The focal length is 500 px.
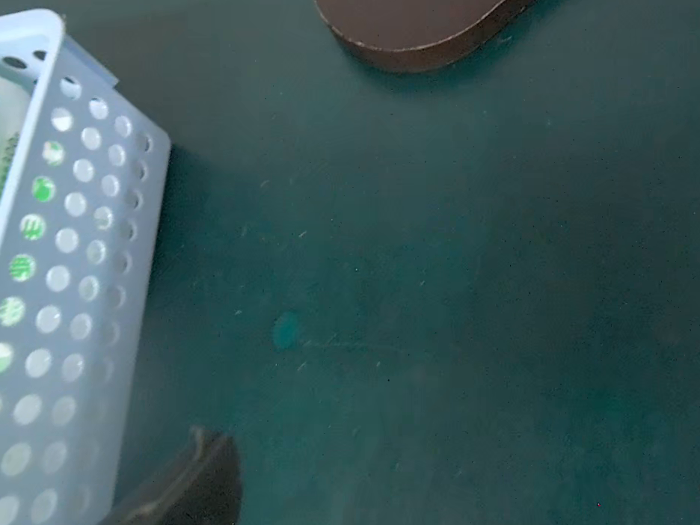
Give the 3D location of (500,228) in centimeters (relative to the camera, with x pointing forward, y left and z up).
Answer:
(22.9, -7.2, 1.5)

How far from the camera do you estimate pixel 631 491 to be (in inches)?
7.30

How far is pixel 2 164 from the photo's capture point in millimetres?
250

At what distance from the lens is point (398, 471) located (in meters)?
0.22

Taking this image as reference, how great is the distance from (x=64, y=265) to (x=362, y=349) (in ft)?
0.41

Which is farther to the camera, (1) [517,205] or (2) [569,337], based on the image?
(1) [517,205]

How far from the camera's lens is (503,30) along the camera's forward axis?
25.7 centimetres

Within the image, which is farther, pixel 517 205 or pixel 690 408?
pixel 517 205

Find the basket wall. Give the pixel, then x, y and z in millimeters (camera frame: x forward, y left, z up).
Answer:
(43, 325), at (225, 110, -19)

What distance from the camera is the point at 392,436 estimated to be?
8.82 inches

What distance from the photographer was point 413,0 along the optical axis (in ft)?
0.86

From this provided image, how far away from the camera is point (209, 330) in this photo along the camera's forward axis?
26.7 centimetres

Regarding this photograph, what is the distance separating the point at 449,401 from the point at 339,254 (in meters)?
0.08

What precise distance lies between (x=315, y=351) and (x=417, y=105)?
12.6 centimetres

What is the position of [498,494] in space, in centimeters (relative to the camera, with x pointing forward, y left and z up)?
(20.3, -6.0, -8.4)

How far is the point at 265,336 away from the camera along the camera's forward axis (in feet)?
0.84

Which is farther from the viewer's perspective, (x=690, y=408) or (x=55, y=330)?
(x=55, y=330)

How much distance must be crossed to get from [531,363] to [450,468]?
50 mm
